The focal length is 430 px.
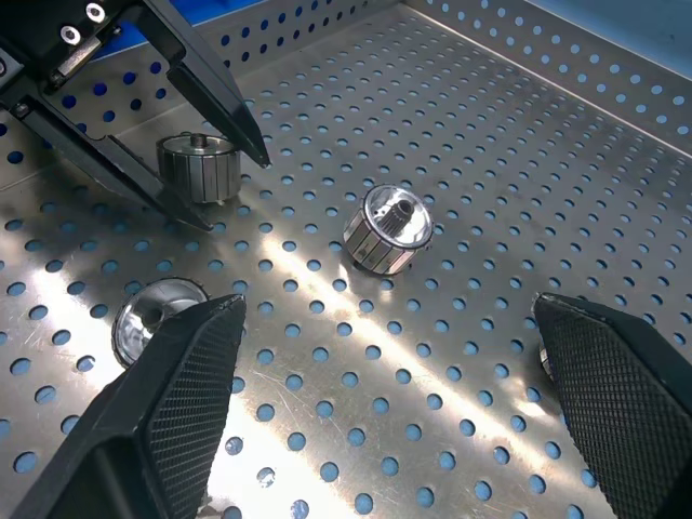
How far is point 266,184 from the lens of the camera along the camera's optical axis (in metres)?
0.25

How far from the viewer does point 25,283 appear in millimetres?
193

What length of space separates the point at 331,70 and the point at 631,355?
31.6 cm

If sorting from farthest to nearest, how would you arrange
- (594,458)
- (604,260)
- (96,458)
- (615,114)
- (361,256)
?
(615,114) → (604,260) → (361,256) → (594,458) → (96,458)

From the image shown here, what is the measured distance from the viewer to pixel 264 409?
0.609 feet

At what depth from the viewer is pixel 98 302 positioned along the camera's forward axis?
7.63 inches

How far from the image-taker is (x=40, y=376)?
0.562 feet

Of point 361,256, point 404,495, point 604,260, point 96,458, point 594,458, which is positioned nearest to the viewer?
point 96,458

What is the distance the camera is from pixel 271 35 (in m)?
0.30

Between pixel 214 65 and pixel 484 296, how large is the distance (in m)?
0.18

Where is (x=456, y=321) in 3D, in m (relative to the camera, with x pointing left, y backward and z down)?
(-0.061, -0.227, 0.032)

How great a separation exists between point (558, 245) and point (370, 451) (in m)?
0.18

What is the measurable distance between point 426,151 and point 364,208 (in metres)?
0.11

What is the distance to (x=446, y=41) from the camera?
0.40 meters

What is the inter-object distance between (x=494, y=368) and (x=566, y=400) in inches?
5.18

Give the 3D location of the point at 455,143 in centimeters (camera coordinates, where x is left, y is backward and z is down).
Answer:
(-8.3, -31.0, -8.5)

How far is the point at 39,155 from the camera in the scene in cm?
21.8

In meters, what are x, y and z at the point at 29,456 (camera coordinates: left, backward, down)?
(0.115, -0.156, 0.072)

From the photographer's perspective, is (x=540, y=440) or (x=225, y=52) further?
(x=225, y=52)

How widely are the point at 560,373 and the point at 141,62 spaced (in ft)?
0.78

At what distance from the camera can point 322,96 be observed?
12.30 inches

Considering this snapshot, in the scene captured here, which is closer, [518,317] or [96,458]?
[96,458]

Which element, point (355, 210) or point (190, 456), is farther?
point (355, 210)
